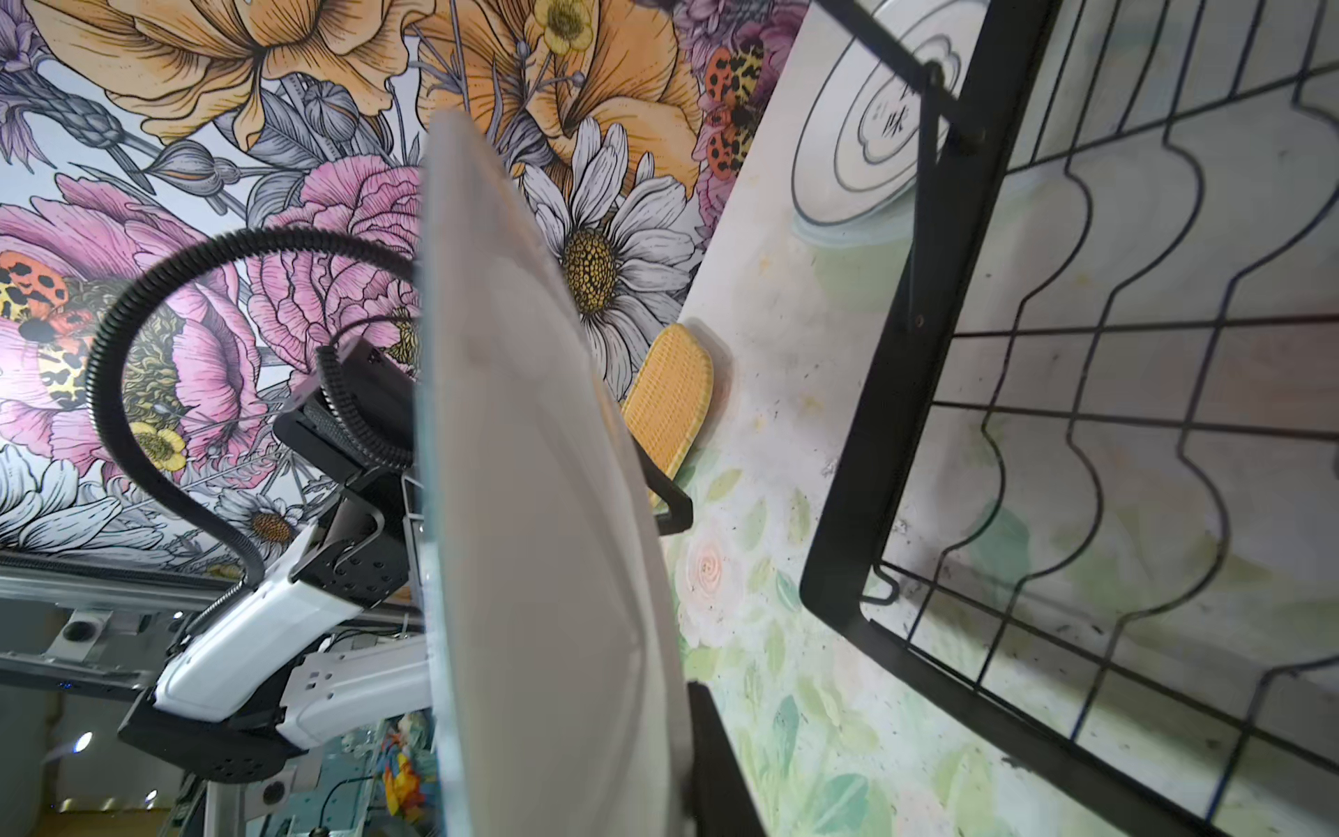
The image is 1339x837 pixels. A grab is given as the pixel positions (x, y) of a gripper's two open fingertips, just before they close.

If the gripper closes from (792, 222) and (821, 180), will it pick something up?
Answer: Yes

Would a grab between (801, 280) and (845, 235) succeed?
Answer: No

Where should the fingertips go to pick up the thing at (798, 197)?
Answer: [[787, 219], [826, 174]]

